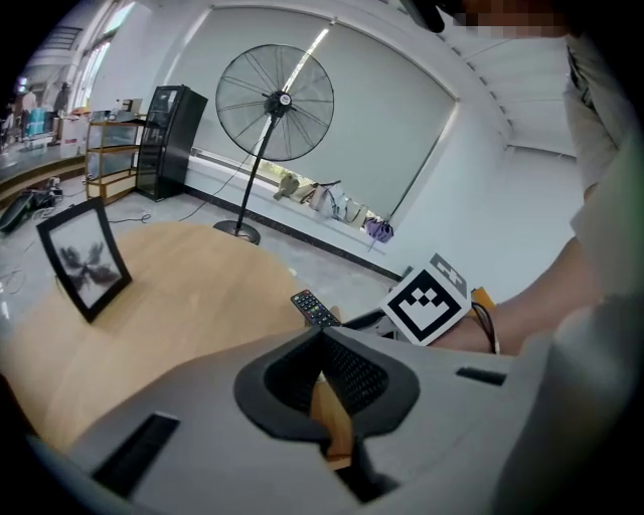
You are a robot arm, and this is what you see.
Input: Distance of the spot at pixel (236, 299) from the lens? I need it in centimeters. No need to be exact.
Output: 27 centimeters
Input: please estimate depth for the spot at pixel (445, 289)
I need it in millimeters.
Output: 108 millimeters
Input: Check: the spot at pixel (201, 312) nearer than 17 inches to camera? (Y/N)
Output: Y
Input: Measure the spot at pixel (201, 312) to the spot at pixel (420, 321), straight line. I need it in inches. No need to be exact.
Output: 12 inches
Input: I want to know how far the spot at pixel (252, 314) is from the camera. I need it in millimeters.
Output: 265 millimeters
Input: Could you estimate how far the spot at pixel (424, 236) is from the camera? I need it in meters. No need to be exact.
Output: 1.73 meters
